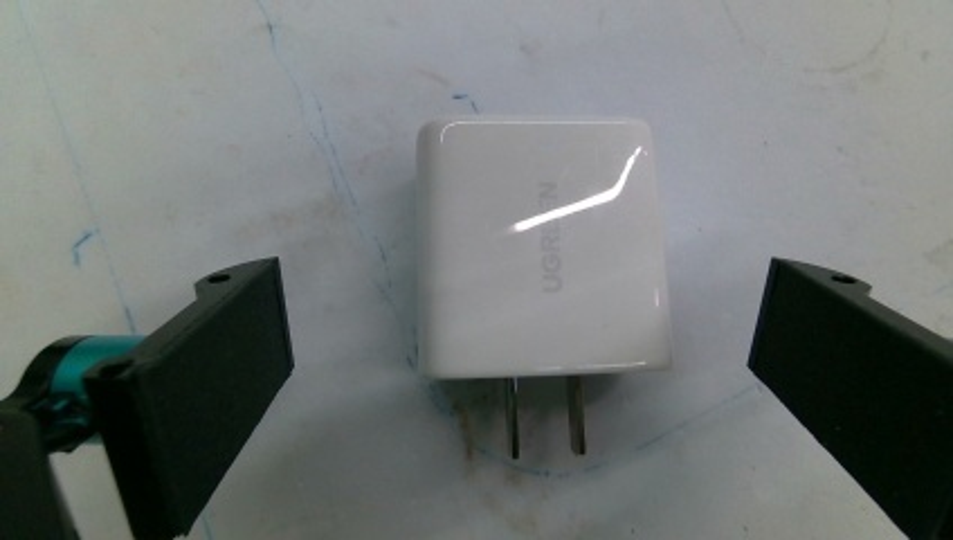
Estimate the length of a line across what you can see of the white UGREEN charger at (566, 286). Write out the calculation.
True span ≈ 4.4 cm
Opposite edges: (419, 286), (666, 286)
Apparent span = 666 - 419 = 247 px
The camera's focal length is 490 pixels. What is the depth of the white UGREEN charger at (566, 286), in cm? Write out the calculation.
Distance from the camera = focal length * true span / apparent span = 490 * 4.4 / 247 = 8.7 cm
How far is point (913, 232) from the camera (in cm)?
12.4
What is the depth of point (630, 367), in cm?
8.4
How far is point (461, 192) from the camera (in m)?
0.088
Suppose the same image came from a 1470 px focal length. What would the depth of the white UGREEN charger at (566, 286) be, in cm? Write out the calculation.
Distance from the camera = focal length * true span / apparent span = 1470 * 4.4 / 247 = 26.2 cm
